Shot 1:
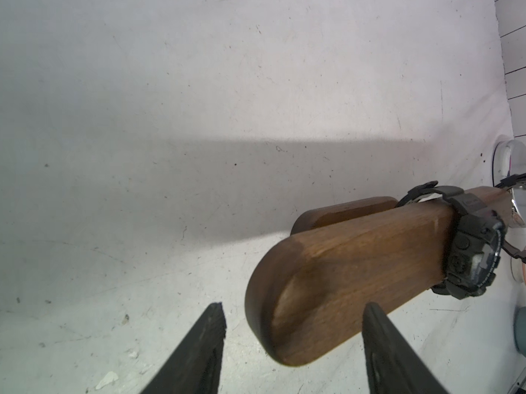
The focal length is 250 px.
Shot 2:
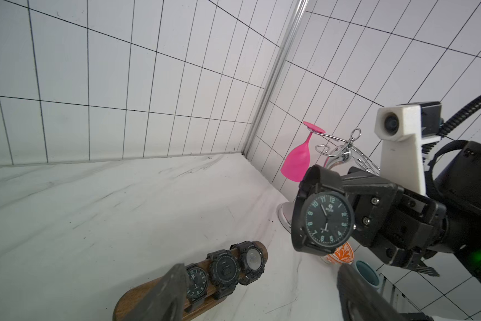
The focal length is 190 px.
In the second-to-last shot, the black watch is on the right.
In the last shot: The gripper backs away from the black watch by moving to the left.
